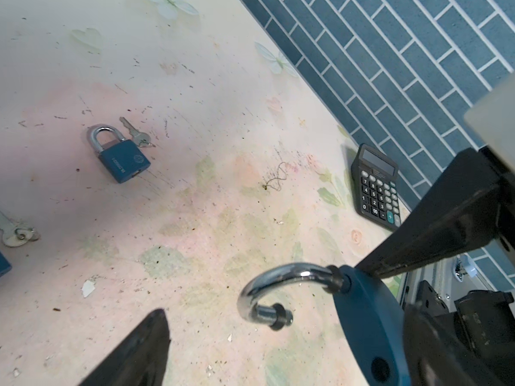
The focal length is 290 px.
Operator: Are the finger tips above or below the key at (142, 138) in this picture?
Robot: below
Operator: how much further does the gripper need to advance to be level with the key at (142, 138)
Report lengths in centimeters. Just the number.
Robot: 25.6
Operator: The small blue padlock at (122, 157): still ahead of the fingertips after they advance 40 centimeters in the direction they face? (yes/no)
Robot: no
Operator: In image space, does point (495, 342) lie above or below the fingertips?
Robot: below
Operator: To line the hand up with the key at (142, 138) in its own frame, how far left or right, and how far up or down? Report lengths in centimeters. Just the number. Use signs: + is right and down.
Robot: -16.6, 5.3
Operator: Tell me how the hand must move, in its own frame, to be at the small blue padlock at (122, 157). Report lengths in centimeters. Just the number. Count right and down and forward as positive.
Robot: -16.8, 5.4, 21.2
